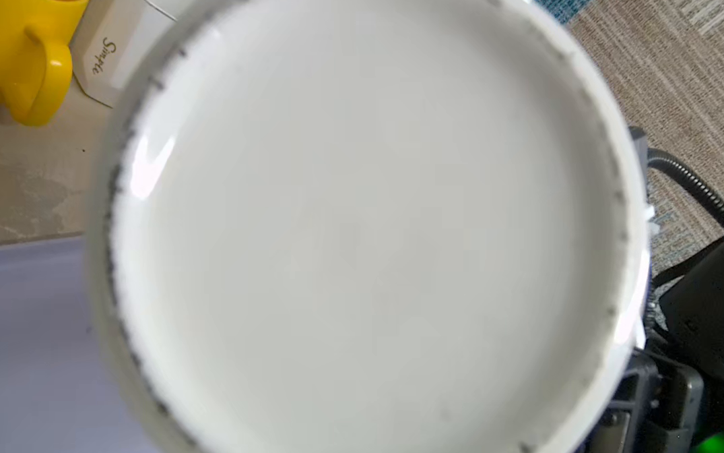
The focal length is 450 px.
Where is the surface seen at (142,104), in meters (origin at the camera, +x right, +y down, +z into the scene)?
(-0.027, -0.014, 0.056)

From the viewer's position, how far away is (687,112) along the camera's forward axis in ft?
1.801

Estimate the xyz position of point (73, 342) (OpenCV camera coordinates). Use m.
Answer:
(-0.176, 0.066, 0.280)

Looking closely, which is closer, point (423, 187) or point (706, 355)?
point (423, 187)

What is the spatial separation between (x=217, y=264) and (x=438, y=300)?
29 mm

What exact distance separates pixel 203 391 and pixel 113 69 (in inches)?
15.10

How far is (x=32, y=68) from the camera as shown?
0.294 metres

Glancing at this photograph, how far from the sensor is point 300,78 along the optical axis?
5.8 centimetres

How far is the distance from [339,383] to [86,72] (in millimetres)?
412

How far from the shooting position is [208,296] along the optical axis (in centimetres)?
5.9

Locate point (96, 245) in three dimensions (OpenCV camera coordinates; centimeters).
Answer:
(-3.3, 0.2, 5.8)

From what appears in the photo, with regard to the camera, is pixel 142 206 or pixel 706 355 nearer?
pixel 142 206

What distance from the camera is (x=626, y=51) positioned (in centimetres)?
57.6

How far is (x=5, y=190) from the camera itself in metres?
0.306

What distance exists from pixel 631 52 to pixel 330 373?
0.662 m

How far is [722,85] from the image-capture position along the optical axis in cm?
52.9

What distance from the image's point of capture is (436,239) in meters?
0.059

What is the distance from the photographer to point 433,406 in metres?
0.057

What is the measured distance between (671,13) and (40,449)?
28.38 inches
